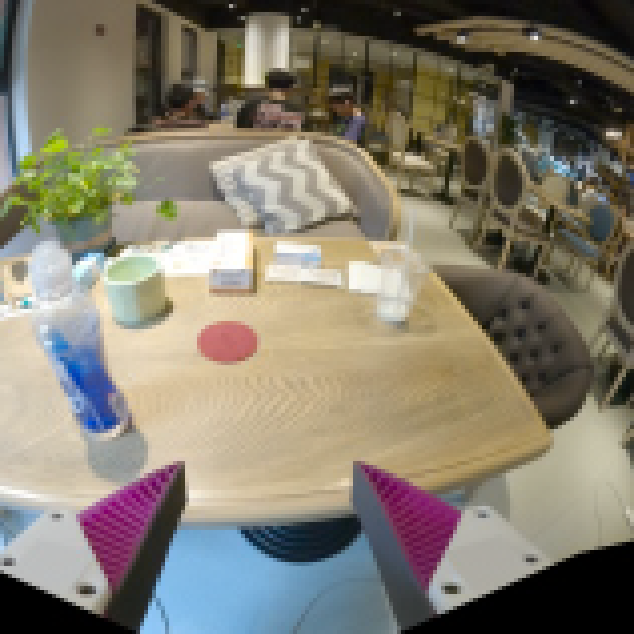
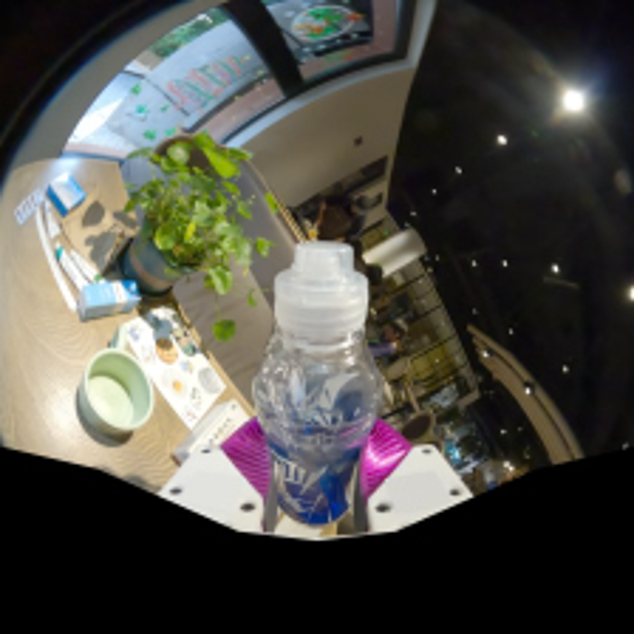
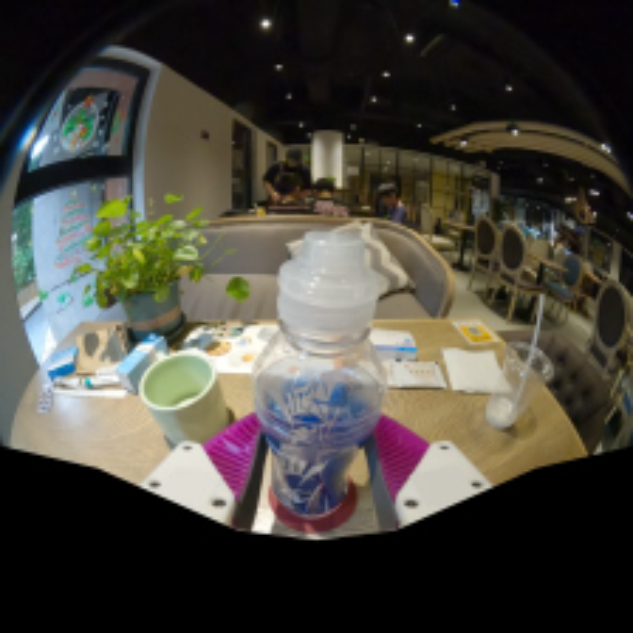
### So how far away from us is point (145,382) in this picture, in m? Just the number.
0.230

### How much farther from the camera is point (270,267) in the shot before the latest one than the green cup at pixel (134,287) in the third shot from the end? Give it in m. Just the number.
0.871

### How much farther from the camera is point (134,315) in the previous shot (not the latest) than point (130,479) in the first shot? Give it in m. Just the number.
0.050

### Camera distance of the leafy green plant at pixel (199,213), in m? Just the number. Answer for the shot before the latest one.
0.308

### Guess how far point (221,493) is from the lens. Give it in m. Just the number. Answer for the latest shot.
0.062

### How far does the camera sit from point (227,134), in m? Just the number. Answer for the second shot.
1.409

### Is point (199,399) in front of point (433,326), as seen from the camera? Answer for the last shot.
Yes

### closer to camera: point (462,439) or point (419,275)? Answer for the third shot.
point (462,439)

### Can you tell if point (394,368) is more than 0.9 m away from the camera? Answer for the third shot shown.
No

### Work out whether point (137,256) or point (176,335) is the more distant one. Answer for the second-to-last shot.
point (176,335)

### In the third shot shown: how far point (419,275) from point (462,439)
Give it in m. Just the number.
1.036

